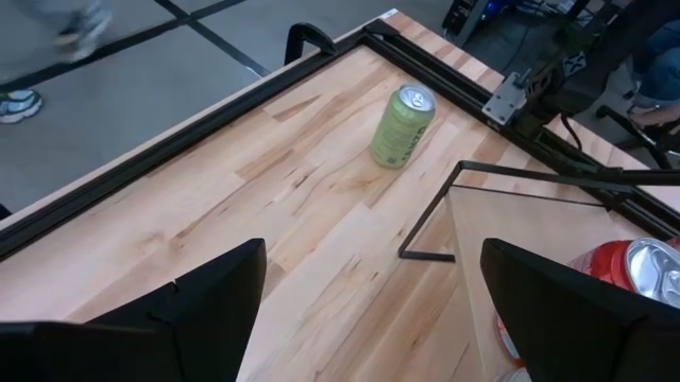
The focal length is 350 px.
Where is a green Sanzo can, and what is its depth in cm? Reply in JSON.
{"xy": [409, 110], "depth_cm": 45.6}
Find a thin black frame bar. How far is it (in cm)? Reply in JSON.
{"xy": [635, 205], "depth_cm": 62.7}
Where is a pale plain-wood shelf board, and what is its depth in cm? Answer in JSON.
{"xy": [558, 228], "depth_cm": 35.9}
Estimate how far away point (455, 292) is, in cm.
46.0
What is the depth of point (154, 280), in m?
0.378
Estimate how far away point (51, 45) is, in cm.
160.0
